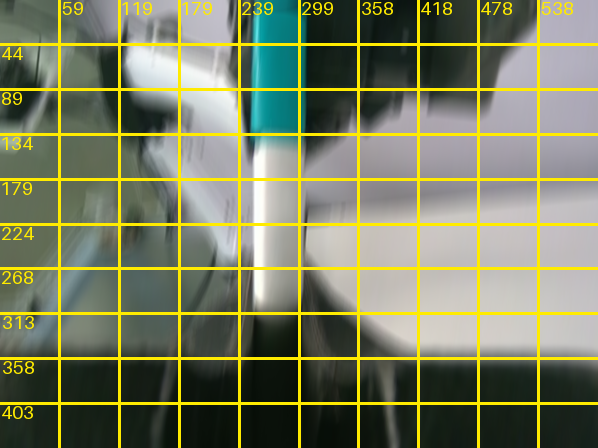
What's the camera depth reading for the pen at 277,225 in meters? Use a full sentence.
From the viewpoint of this photo, the pen at 277,225 is 0.095 m away.
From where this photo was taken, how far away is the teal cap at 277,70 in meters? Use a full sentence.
The distance from the camera to the teal cap at 277,70 is 0.088 m.
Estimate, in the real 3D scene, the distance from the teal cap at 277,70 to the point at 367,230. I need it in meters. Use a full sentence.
As the crow flies, the teal cap at 277,70 to the point at 367,230 is 0.692 m.
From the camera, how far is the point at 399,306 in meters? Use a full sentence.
Judging by eye, the point at 399,306 is 0.619 m from the camera.
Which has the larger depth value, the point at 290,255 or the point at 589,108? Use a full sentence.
When the point at 290,255 and the point at 589,108 are compared by camera distance, the farther is the point at 589,108.
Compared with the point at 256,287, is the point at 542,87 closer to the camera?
no
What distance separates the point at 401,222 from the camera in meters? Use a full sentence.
The image puts the point at 401,222 at a depth of 0.768 m.
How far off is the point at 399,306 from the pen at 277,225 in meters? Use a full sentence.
The real-world distance between the pen at 277,225 and the point at 399,306 is approximately 0.561 m.
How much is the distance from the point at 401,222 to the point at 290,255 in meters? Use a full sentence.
Between the point at 401,222 and the point at 290,255, the distance is 0.700 m.
